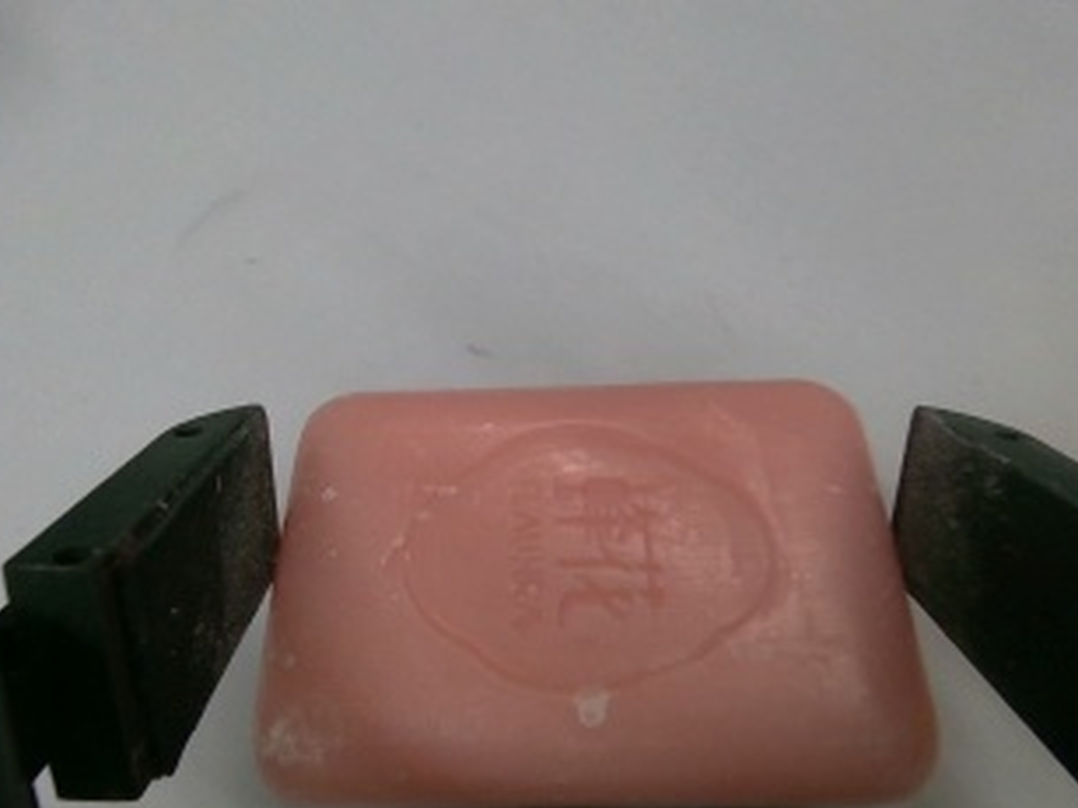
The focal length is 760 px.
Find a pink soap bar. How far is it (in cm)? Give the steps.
Location: (589, 624)
Edge pixels: (274, 594), (904, 594)
Span in the image = 904 − 274 = 630 px
Physical span ≈ 7.2 cm
Depth = focal length × physical span ÷ span in the image = 760 × 7.2 ÷ 630 = 8.7 cm
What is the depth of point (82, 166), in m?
0.176
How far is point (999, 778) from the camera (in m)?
0.101
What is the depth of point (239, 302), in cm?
15.1
